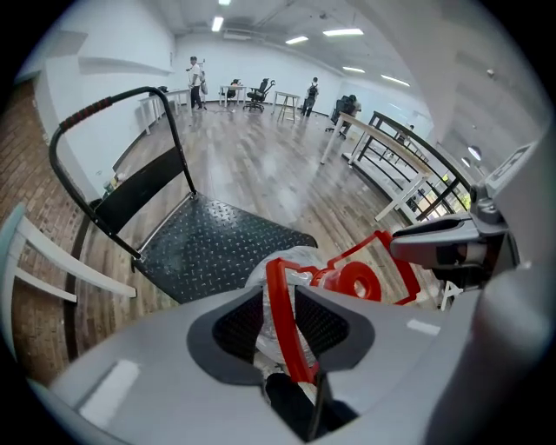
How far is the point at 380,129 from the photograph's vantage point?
1.486 metres

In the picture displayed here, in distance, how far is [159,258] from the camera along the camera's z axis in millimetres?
496

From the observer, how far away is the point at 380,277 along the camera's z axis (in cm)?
84.3

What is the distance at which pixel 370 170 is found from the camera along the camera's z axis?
6.251 feet

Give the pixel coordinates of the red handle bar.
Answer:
(285, 322)

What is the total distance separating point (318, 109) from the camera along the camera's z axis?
14.976 feet

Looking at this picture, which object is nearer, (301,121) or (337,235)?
(337,235)

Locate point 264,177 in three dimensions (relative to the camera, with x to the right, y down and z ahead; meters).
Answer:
(-0.129, -0.451, 1.284)

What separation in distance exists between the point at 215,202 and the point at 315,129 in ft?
12.325

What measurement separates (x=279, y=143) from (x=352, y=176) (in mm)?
1242

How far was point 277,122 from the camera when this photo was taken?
2846 millimetres

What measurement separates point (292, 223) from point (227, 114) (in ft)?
12.037

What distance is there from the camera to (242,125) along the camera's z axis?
2.258m

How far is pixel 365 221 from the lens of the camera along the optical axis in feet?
3.935

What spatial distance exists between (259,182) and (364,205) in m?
1.214

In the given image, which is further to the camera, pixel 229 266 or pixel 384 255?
pixel 384 255

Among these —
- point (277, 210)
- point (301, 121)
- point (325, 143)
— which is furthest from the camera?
point (301, 121)

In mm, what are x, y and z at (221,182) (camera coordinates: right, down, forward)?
(-510, -362, 1128)
